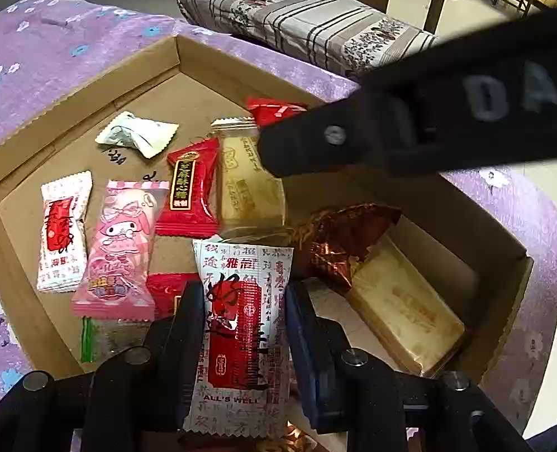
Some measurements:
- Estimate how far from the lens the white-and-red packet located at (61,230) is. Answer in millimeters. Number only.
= 169
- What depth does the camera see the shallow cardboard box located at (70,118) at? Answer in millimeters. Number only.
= 212
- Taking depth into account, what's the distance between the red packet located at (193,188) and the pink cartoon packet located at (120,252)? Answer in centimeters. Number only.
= 5.5
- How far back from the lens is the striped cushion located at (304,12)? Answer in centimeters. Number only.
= 61.9
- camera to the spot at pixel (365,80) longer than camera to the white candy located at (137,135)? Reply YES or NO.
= NO
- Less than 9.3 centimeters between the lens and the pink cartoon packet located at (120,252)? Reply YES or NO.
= NO
